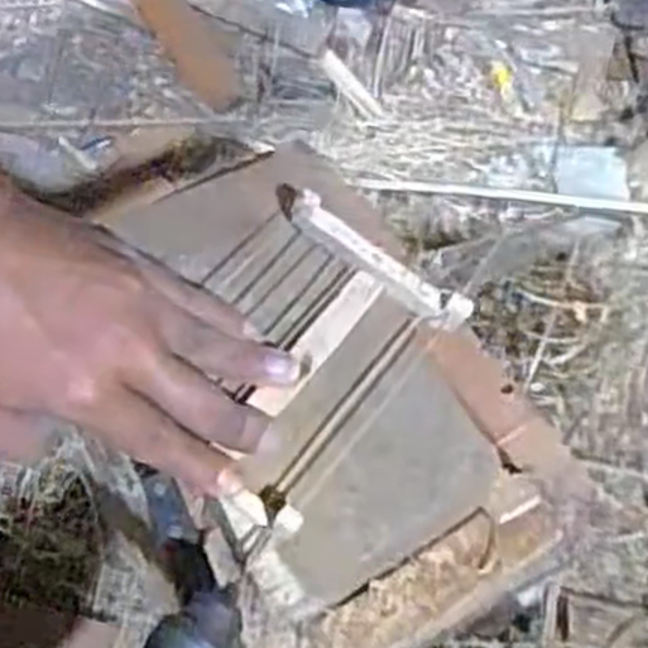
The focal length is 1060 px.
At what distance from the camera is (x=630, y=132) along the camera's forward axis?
88.0cm

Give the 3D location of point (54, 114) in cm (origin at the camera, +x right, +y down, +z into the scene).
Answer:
(-21.6, -16.7, 82.6)

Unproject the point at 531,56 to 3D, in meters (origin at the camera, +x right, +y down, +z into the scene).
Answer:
(0.179, -0.233, 0.928)

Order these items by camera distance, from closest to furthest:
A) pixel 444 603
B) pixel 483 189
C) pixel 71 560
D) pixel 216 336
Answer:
1. pixel 216 336
2. pixel 444 603
3. pixel 71 560
4. pixel 483 189

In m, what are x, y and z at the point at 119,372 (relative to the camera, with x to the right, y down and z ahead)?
(-0.081, 0.019, 0.419)

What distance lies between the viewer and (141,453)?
1.455 feet

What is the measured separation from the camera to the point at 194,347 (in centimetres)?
46.1

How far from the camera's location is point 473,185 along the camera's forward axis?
2.628ft

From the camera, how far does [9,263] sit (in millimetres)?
407

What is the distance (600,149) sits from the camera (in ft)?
2.714

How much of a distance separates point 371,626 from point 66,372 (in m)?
0.190

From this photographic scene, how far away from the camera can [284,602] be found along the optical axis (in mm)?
457

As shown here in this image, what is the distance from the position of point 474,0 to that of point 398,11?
78 mm

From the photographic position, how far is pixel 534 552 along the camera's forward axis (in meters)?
0.530

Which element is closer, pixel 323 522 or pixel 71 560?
pixel 323 522

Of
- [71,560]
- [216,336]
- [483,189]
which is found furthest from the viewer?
[483,189]

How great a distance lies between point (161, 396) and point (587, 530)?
232 mm

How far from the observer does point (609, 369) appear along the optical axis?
0.651 meters

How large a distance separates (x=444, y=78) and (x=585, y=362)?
354mm

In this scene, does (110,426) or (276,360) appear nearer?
(110,426)

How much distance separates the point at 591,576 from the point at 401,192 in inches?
11.60

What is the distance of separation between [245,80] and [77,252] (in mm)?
485
